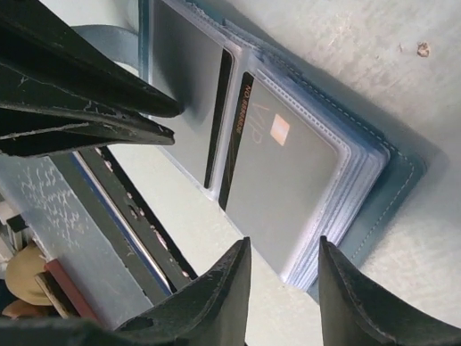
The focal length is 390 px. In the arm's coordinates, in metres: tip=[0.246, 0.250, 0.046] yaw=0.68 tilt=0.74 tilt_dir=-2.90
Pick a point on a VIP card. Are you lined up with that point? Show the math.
VIP card: at (285, 168)
Going straight down, the gripper lands at: (313, 223)
Offset right in the image ≈ -0.016 m
Offset up in the image ≈ 0.020 m
Image right, in the arm's axes = (cos(yaw), sin(yaw)) = (cos(0.68), sin(0.68)) = (0.778, 0.629)
Image up, in the arm's axes = (-sin(yaw), cos(yaw)) = (-0.629, 0.778)
Move = offset right × image right + offset up × image up = -0.016 × (0.778, 0.629) + 0.020 × (-0.629, 0.778) = (-0.025, 0.005) m
Target = tip + move = (0.246, 0.250) + (-0.025, 0.005) = (0.221, 0.255) m
Length of the move = √((-0.025)² + 0.005²) = 0.025 m
Lined up (within 0.02 m)? 0.025 ≥ 0.02, so no
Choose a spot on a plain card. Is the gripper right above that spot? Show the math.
Plain card: at (184, 78)
Going straight down, the gripper lands at: (313, 223)
Offset right in the image ≈ -0.088 m
Offset up in the image ≈ 0.042 m
Image right, in the arm's axes = (cos(yaw), sin(yaw)) = (cos(0.68), sin(0.68)) = (0.778, 0.629)
Image up, in the arm's axes = (-sin(yaw), cos(yaw)) = (-0.629, 0.778)
Move = offset right × image right + offset up × image up = -0.088 × (0.778, 0.629) + 0.042 × (-0.629, 0.778) = (-0.095, -0.023) m
Target = tip + move = (0.246, 0.250) + (-0.095, -0.023) = (0.151, 0.227) m
Length of the move = √((-0.095)² + (-0.023)²) = 0.098 m
Lined up (within 0.02 m)? 0.098 ≥ 0.02, so no
